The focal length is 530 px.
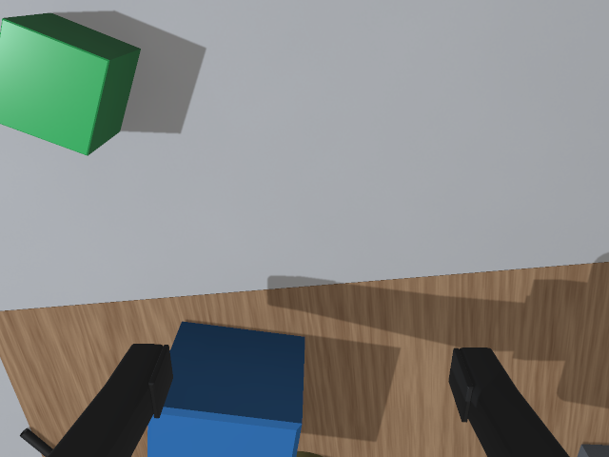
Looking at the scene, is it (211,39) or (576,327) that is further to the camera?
(576,327)

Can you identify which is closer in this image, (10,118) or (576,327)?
(10,118)

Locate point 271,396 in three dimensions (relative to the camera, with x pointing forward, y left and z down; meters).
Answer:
(0.171, 0.011, 0.054)

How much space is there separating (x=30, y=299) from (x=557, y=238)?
193 millimetres

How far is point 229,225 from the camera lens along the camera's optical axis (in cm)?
18.6

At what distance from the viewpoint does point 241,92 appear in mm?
167

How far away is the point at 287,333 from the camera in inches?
8.04

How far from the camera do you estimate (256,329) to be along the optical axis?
0.204 meters

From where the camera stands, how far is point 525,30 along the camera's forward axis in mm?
157

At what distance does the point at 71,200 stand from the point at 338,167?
3.63 inches

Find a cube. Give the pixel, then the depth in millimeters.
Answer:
(231,394), 170 millimeters

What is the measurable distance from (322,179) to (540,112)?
0.235 ft

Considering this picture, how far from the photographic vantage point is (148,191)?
18.1 cm

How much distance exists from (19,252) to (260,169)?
9.4 cm

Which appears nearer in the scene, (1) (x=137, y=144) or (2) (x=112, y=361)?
(1) (x=137, y=144)

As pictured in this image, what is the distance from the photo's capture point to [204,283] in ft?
0.643

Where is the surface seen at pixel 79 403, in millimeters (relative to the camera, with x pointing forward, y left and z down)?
(221, 93, 72)

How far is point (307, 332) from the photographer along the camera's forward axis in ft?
0.669
